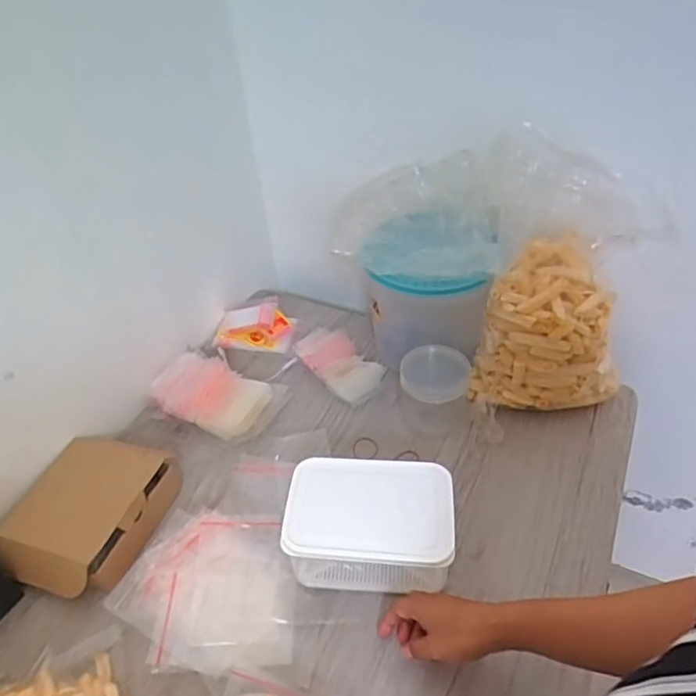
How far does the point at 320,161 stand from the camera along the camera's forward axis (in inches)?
38.03

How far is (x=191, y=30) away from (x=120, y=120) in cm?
20.6

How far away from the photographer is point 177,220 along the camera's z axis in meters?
1.097

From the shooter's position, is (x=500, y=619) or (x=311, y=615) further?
(x=311, y=615)

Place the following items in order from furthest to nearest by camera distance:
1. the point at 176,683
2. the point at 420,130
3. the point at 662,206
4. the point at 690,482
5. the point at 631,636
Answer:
the point at 690,482 → the point at 420,130 → the point at 662,206 → the point at 176,683 → the point at 631,636

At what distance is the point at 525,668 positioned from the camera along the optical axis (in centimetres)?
60.2

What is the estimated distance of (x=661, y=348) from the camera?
94.6 centimetres

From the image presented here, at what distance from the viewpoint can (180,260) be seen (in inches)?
44.74

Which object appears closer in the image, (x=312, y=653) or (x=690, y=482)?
(x=312, y=653)

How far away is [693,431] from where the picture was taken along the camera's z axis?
1023 mm

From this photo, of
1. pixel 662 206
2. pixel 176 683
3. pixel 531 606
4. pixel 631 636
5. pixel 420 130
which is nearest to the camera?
pixel 631 636

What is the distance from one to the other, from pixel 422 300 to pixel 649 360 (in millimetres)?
440

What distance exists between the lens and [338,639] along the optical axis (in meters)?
0.648

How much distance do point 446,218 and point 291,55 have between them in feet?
1.084

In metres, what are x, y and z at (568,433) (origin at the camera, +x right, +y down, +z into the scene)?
(0.313, 0.122, 0.823)

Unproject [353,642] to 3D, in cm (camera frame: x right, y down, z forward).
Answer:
(0.6, 32.9, 64.6)

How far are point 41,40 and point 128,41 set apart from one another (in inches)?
4.96

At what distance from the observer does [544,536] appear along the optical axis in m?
0.716

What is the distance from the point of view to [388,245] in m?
0.833

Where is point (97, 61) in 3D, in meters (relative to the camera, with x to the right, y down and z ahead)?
(-0.384, -0.439, 0.885)

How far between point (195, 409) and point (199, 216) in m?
0.422

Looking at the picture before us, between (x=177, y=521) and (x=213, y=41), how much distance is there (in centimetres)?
67.6

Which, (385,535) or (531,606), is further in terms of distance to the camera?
(385,535)
